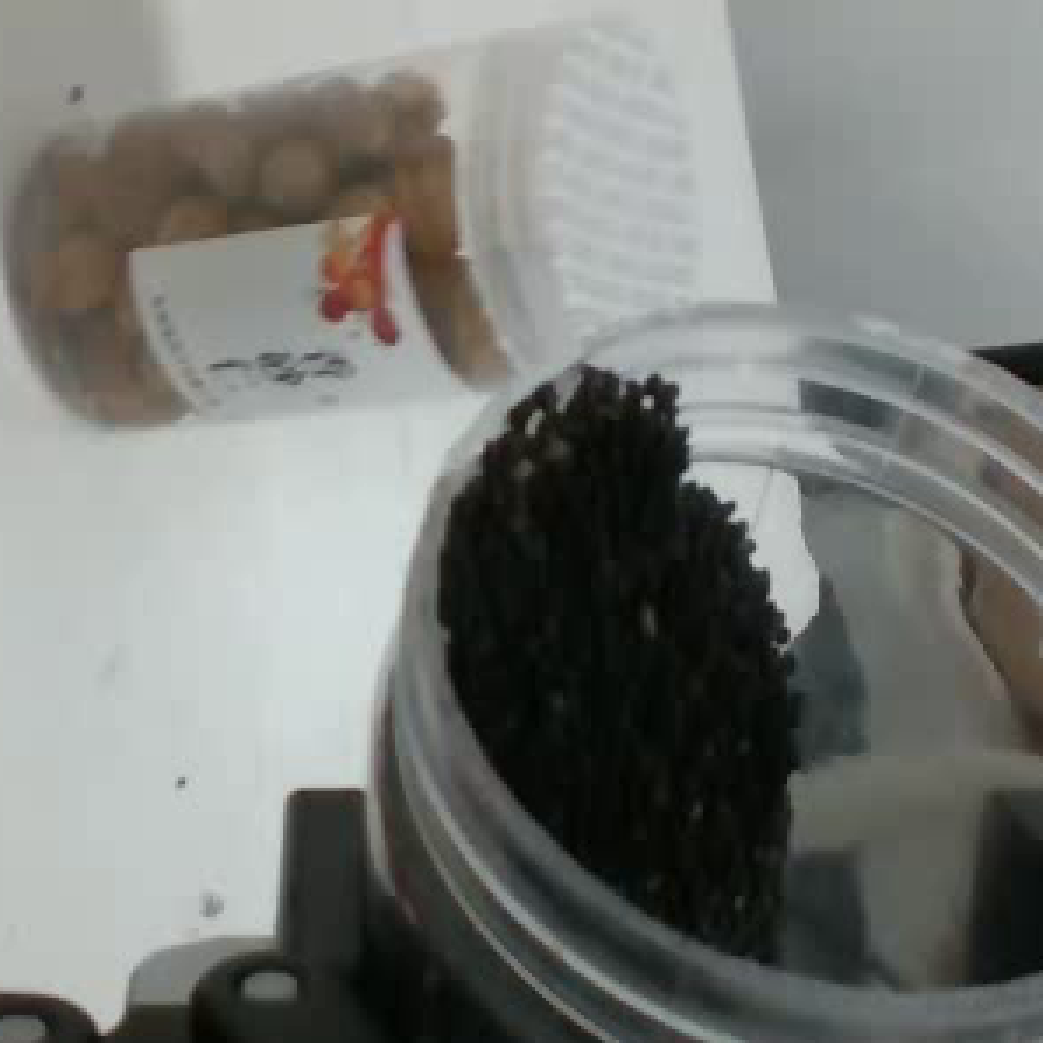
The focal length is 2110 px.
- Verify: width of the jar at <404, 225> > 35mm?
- yes
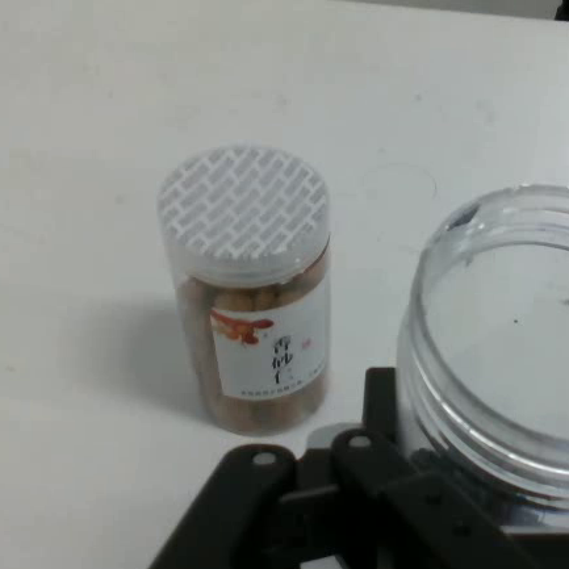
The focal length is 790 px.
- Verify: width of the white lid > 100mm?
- no
